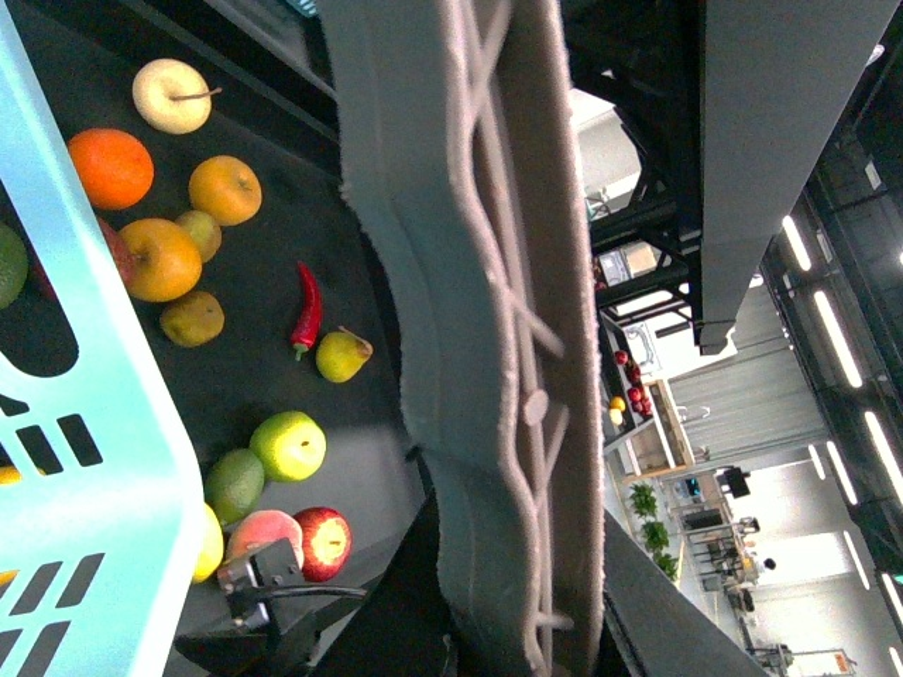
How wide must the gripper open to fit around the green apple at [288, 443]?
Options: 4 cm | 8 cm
8 cm

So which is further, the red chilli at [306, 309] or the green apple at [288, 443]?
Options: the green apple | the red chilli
the red chilli

